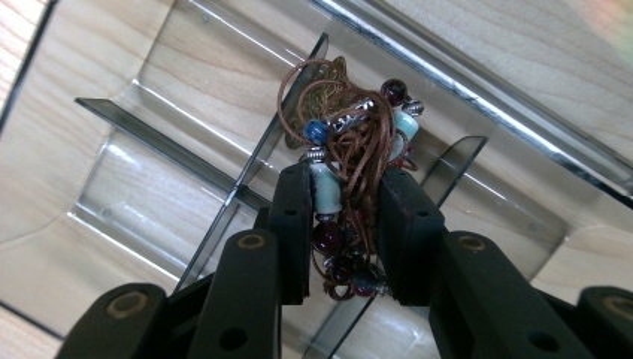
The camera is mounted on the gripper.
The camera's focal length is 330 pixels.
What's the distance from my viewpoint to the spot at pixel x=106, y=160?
roughly 13.5 centimetres
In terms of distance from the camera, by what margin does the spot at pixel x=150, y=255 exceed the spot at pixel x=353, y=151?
roughly 4.9 centimetres
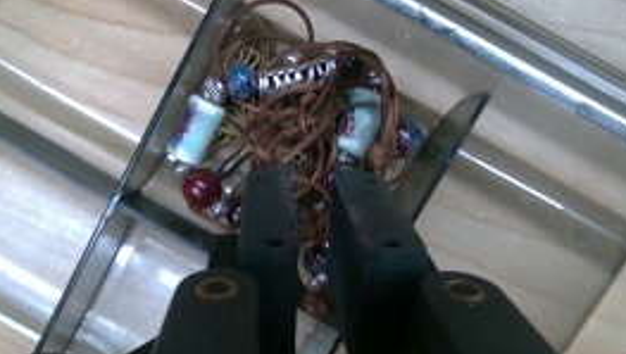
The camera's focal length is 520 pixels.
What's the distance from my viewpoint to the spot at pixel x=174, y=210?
roughly 13.5 centimetres
